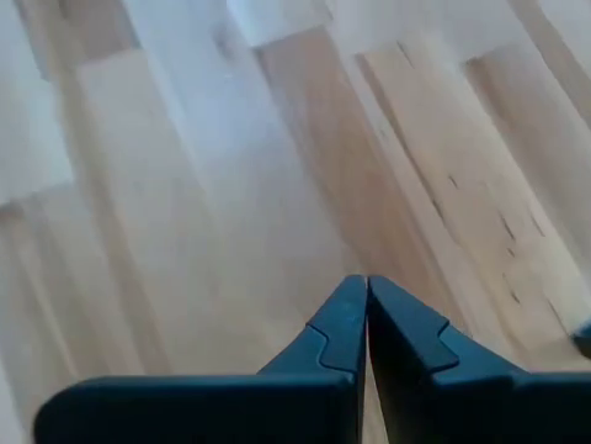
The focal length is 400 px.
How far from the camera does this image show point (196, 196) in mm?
171

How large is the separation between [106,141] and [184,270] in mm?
65

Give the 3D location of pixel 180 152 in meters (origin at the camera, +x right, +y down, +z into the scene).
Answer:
(-0.048, -0.030, 0.175)

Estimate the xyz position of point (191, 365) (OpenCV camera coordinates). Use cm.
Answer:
(-3.9, 5.4, 15.4)

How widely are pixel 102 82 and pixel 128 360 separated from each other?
0.119 metres

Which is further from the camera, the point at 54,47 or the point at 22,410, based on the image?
the point at 54,47

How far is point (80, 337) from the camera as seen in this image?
0.157 m

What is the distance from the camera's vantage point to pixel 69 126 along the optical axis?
0.178 metres

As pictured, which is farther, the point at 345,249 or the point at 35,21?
the point at 35,21

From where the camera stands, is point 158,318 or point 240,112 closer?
point 158,318

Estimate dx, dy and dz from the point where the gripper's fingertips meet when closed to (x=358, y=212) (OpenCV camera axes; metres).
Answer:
(0.006, -0.023, 0.062)

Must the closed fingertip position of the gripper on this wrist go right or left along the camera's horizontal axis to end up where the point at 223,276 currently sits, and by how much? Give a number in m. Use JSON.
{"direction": "left", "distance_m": 0.049}

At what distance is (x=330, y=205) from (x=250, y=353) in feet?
0.222

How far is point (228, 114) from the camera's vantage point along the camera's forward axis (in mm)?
180

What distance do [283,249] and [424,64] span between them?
11.2 centimetres

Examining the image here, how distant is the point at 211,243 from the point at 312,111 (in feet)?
0.241

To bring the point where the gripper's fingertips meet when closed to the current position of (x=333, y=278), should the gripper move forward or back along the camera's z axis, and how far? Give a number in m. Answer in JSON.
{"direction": "forward", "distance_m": 0.055}

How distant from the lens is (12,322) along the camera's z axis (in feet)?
0.518

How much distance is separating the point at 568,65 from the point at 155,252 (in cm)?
21.5

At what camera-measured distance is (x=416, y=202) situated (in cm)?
17.1

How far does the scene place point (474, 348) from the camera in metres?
0.063

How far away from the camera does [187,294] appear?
0.161 meters

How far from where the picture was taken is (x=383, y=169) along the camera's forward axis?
17.5cm

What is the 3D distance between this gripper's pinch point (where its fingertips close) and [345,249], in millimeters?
59

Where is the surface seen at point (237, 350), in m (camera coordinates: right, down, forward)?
(-0.022, 0.049, 0.156)
